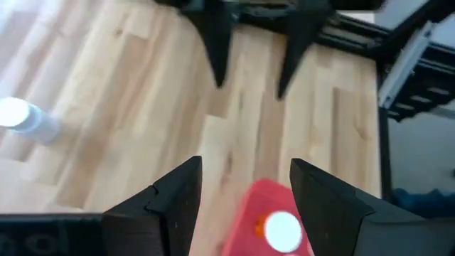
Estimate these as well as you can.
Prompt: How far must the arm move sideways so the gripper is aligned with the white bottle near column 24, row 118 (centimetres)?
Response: 24.7 cm to the left

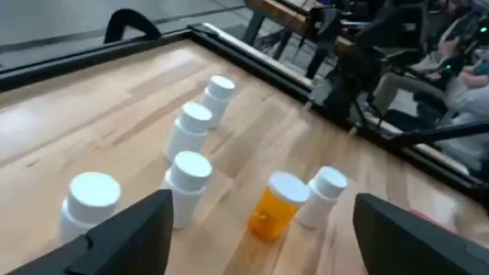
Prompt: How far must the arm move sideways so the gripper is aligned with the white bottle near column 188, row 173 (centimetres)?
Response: 5.3 cm to the left

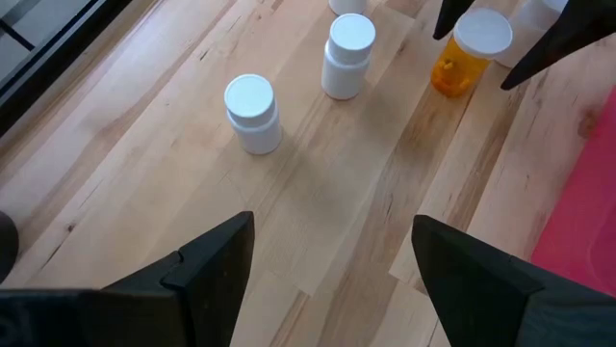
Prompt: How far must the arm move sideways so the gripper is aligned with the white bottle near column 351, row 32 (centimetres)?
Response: 2.1 cm to the right

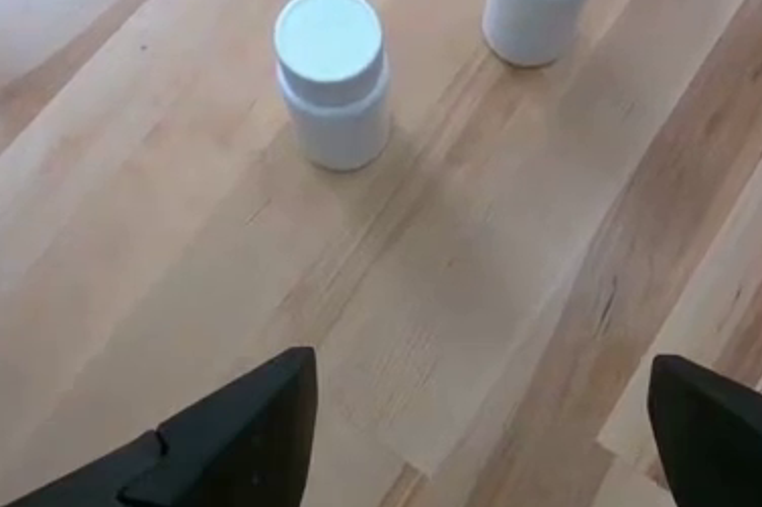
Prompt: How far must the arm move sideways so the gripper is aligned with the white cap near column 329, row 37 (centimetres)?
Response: 4.5 cm to the left

